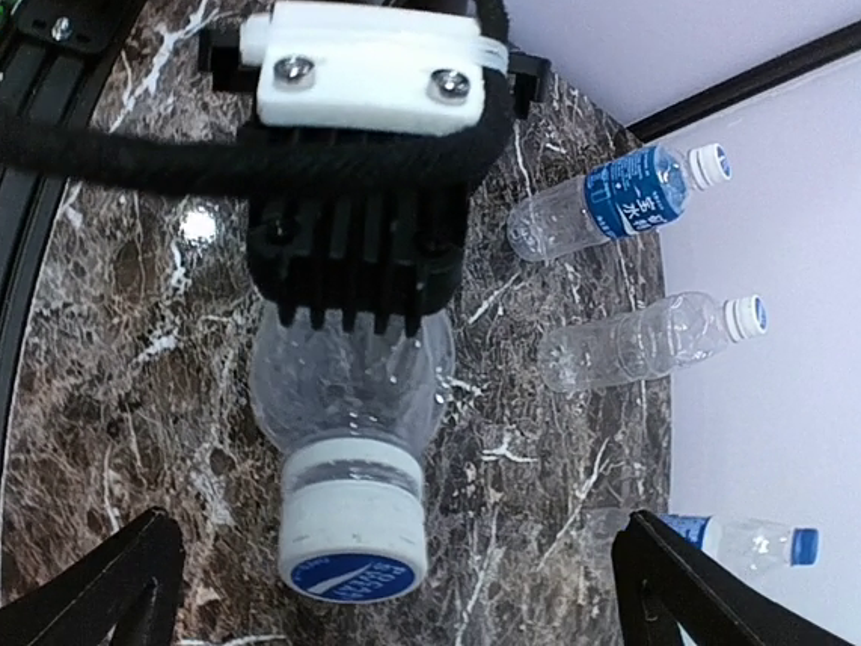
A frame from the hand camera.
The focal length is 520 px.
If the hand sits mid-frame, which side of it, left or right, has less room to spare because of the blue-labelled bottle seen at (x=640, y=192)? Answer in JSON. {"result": "right"}
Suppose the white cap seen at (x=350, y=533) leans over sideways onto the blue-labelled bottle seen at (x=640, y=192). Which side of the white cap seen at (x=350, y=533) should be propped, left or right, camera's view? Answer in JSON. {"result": "right"}
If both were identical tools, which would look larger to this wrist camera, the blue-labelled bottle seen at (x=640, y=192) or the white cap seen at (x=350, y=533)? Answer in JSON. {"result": "the white cap"}
